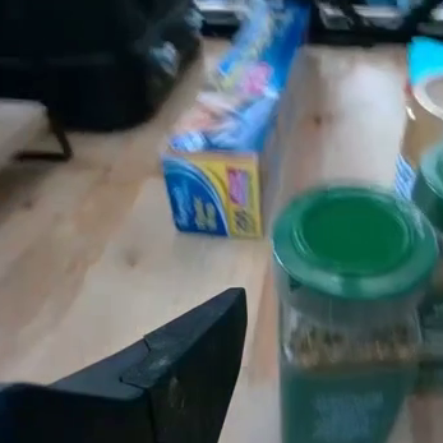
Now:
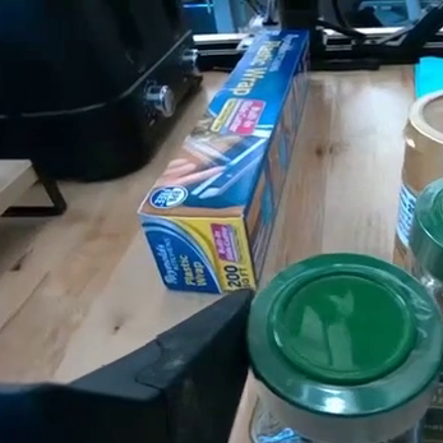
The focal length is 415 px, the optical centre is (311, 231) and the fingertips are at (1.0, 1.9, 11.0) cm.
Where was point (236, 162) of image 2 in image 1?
[249, 117]
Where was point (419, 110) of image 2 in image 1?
[422, 88]
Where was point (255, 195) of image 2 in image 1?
[267, 148]
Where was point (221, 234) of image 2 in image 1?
[236, 179]
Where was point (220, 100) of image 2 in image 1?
[229, 61]
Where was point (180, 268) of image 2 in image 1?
[193, 210]
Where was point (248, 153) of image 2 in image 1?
[259, 110]
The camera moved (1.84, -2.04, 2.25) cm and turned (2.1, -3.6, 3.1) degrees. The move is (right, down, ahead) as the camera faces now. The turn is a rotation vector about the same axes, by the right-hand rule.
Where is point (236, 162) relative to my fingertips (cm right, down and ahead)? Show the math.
Match in image 1: (249, 117)
Lens distortion: small
Without the rotation = (249, 117) rotated by (-2.1, 3.6, -3.1) degrees = (270, 137)
Disparity in x = 270 - 236 = 34 px
Pixels from centre = 270 - 311 = -41 px
Depth = (focal length * move right - pixels from centre * move ahead) / disparity = (415 * 1.84 - (-41) * 2.25) / 34 = (763.6 - (-92.25)) / 34 = 855.85 / 34 = 25.2 cm
Right of the camera = (x - centre x) * depth / focal length = (236 - 311) * 25.2 / 415 = -4.6 cm
Down from the camera = (y - centre y) * depth / focal length = (162 - 231) * 25.2 / 415 = -4.2 cm
Offset = (right, down, depth) - fingertips = (-4.6, -4.2, 25.2) - (1.0, 1.9, 11.0) = (-5.6, -6.1, 14.2) cm
If I closed now, would that point be between the fingertips? no
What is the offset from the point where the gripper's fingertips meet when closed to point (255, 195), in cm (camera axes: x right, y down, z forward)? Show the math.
Match in image 1: (267, 148)
Lens distortion: small
Without the rotation = (267, 148) rotated by (-2.1, 3.6, -3.1) degrees = (289, 166)
Disparity in x = 289 - 255 = 34 px
Pixels from centre = 289 - 311 = -22 px
Depth = (focal length * move right - pixels from centre * move ahead) / disparity = (415 * 1.84 - (-22) * 2.25) / 34 = (763.6 - (-49.5)) / 34 = 813.1 / 34 = 23.9 cm
Right of the camera = (x - centre x) * depth / focal length = (255 - 311) * 23.9 / 415 = -3.2 cm
Down from the camera = (y - centre y) * depth / focal length = (195 - 231) * 23.9 / 415 = -2.1 cm
Offset = (right, down, depth) - fingertips = (-3.2, -2.1, 23.9) - (1.0, 1.9, 11.0) = (-4.2, -4.0, 12.9) cm
If I closed now, would that point be between the fingertips? no
